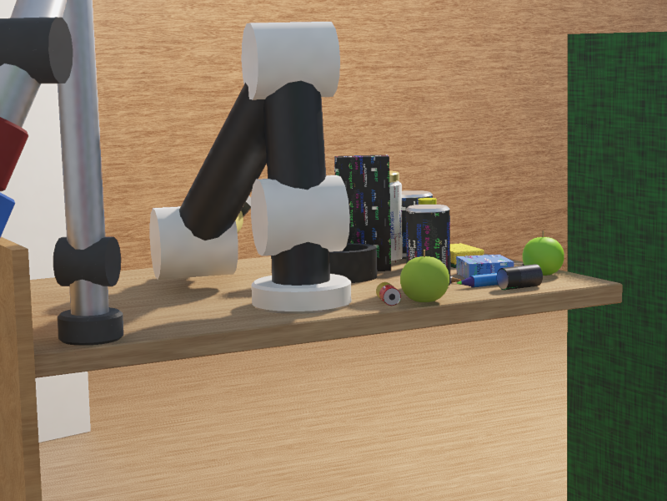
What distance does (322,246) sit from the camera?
6.525 ft

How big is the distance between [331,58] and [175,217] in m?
0.352

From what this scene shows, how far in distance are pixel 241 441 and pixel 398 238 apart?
66.46 inches

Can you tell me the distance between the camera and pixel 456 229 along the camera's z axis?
5982 millimetres

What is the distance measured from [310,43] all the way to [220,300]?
1.308 ft

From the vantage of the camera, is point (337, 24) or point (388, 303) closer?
point (388, 303)

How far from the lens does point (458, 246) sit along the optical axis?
2.376 m

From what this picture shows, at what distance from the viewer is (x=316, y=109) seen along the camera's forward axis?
1984 mm

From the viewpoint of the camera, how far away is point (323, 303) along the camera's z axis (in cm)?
196.3

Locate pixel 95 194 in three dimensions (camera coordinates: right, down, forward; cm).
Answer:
(-29.7, -6.9, 177.8)

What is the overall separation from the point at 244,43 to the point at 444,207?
384 mm

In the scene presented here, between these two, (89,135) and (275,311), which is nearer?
(89,135)

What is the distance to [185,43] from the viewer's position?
5.021 meters

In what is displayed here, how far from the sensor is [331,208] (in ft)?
6.455

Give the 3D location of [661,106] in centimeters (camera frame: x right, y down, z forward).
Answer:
(57.9, -25.4, 251.3)

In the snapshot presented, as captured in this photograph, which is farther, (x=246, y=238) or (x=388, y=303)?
(x=246, y=238)

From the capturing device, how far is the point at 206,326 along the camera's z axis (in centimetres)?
188.6
